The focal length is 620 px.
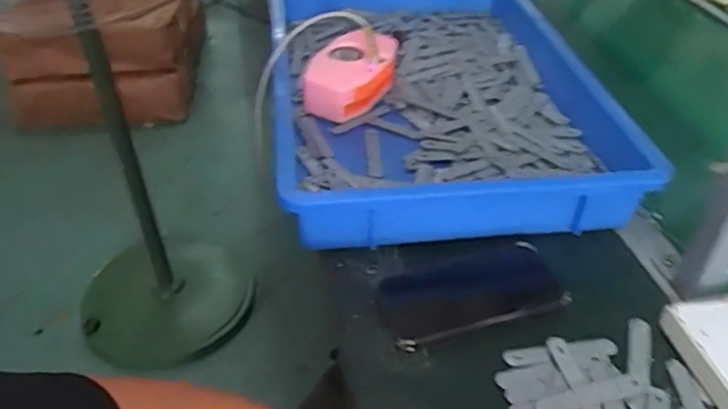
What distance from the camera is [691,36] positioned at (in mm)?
1629

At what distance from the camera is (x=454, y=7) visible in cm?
99.2

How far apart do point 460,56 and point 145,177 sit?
1.393m

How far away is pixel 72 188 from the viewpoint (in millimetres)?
2039

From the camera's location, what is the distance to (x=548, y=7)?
1889 mm

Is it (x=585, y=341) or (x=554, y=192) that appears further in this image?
(x=554, y=192)

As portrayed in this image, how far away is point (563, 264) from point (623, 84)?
4.827 ft

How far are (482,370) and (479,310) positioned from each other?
60mm

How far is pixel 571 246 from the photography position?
0.615 m

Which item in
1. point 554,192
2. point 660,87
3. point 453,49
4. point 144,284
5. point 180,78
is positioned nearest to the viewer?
point 554,192

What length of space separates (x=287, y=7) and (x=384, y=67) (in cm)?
28.8

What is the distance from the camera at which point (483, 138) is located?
0.732 meters

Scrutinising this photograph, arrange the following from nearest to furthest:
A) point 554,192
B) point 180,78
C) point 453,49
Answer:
1. point 554,192
2. point 453,49
3. point 180,78

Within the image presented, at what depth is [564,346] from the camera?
51.1 cm

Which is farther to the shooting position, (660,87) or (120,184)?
(120,184)

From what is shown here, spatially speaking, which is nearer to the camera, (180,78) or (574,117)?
(574,117)

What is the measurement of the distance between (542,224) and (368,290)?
0.619 feet

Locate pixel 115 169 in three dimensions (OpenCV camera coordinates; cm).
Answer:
(-82.7, -11.7, 206.4)

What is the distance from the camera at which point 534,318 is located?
0.537 metres

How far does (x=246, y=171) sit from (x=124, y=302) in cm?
60.0

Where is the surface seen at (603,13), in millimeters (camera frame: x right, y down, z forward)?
(689, -549, 1782)

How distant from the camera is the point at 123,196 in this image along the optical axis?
6.670ft

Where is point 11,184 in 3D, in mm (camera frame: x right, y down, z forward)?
(-1151, -64, 2028)
